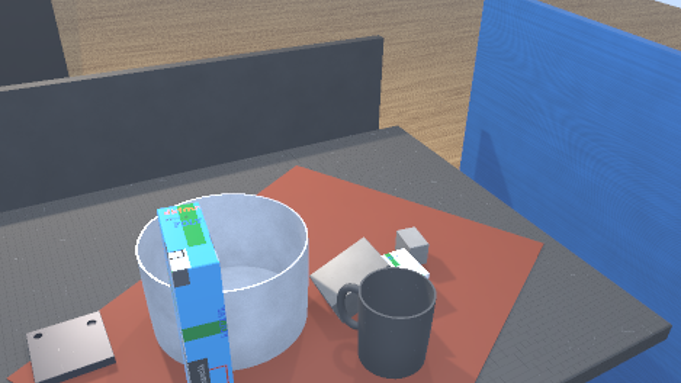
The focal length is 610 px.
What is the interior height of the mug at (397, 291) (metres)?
0.086
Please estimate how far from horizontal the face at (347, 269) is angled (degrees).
25
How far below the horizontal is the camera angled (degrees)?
32
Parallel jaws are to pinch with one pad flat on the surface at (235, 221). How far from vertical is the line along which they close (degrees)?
89
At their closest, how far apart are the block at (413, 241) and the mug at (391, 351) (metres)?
0.121
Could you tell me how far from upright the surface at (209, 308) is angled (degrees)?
0
